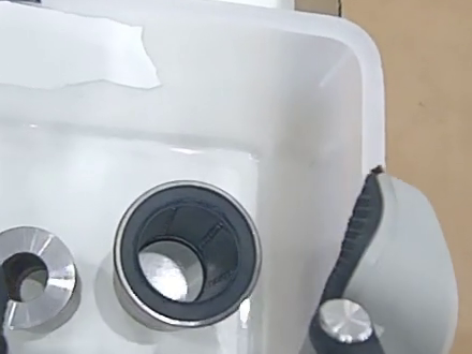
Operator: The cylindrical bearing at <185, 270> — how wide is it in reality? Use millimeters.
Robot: 51mm.
